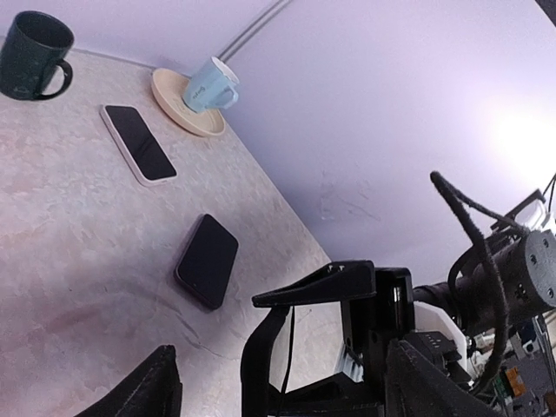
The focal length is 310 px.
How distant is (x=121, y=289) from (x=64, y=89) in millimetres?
237

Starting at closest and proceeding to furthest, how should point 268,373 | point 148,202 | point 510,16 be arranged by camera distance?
point 268,373 → point 148,202 → point 510,16

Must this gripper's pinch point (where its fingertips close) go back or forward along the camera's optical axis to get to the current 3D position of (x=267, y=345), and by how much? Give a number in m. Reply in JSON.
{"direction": "forward", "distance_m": 0.040}

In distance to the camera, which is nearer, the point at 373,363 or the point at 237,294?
the point at 373,363

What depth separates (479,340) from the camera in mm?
1084

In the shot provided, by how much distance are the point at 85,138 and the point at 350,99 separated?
619mm

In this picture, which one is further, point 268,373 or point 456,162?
point 456,162

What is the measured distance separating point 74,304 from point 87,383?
6.9 cm

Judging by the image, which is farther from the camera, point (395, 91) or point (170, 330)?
point (395, 91)

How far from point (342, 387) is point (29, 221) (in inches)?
11.91

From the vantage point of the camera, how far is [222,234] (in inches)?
17.60

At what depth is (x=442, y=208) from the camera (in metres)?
0.711

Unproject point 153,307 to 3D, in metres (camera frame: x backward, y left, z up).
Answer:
(-0.282, 0.127, -0.100)

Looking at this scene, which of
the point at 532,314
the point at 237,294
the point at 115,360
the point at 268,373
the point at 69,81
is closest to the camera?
the point at 268,373

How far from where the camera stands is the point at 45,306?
0.190 metres

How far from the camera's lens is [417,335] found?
14.0 centimetres

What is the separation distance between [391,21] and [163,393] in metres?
0.858

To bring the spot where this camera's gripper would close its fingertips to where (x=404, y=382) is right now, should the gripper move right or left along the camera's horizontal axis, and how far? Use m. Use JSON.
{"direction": "right", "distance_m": 0.037}

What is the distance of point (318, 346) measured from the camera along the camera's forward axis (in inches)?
18.54

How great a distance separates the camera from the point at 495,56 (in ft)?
1.906

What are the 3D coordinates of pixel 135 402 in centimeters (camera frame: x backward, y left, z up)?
(-6.1, 3.6, -4.9)

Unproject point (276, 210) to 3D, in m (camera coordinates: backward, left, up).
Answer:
(-0.675, 0.005, -0.003)

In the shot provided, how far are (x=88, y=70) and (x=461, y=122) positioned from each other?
0.813 metres

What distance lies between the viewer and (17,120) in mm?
251

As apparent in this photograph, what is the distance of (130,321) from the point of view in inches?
9.91

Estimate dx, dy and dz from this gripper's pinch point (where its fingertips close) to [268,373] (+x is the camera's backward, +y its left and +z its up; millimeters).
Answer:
(-35, 6, -26)

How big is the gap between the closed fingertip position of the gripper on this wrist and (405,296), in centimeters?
12.0
